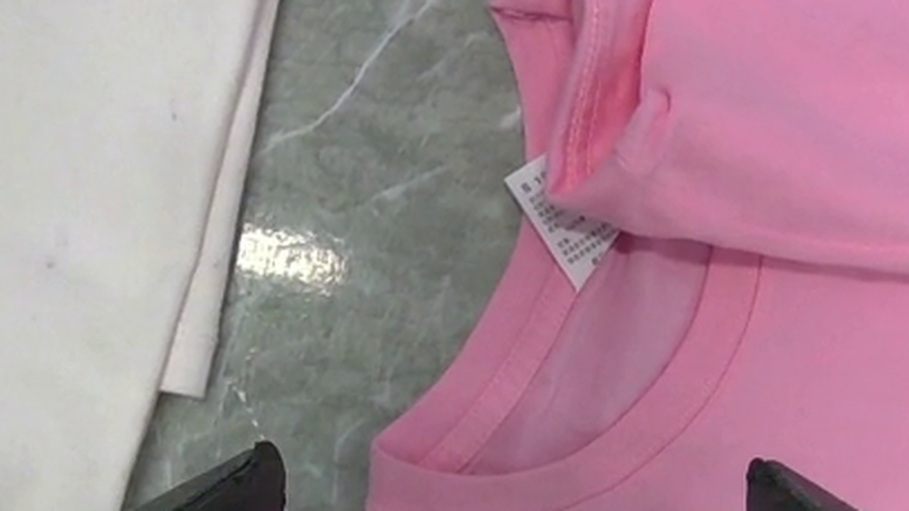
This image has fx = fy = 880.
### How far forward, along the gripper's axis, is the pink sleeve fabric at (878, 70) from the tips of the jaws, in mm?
202 mm.

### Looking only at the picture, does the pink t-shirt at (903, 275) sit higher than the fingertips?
Yes.

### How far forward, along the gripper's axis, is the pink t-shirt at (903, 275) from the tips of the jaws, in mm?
144 mm.

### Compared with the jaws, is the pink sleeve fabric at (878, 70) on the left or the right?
Right.

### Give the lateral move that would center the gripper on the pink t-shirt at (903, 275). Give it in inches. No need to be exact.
Right by 5 in.

